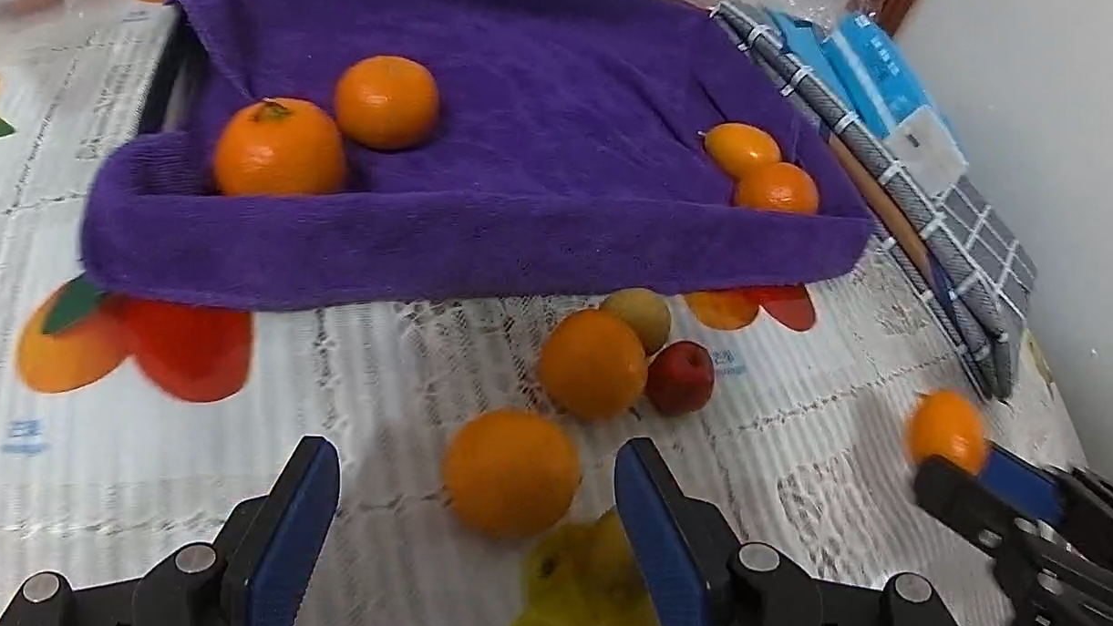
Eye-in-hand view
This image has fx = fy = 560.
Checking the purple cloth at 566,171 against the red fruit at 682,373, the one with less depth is the red fruit.
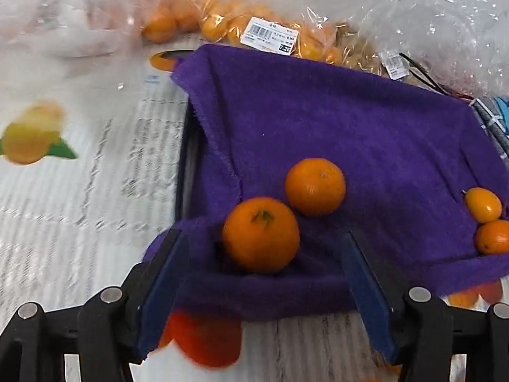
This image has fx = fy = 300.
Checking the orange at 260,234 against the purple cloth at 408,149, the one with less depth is the orange.
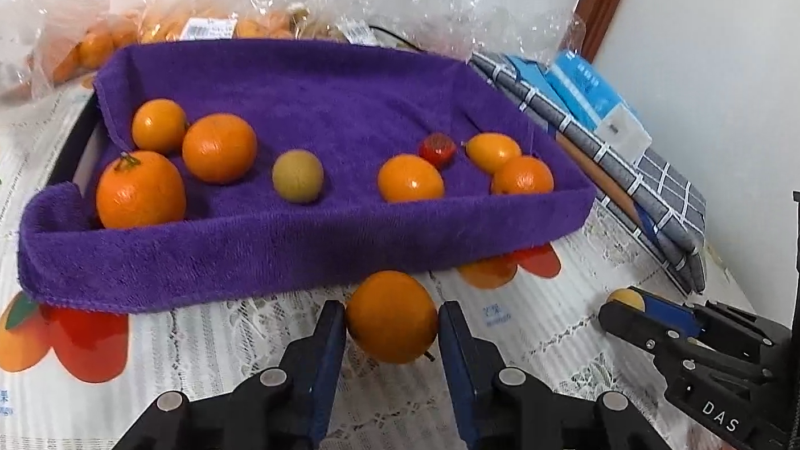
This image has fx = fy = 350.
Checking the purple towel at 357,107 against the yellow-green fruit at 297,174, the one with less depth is the yellow-green fruit.
